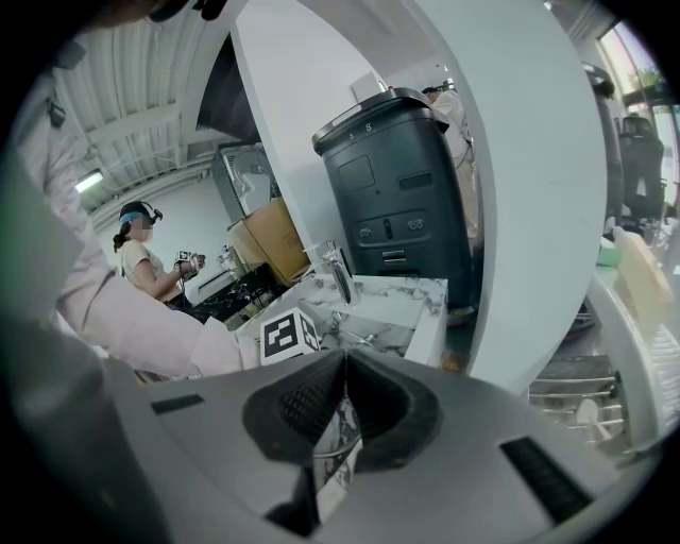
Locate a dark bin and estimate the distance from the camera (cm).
(x=398, y=192), 55 centimeters
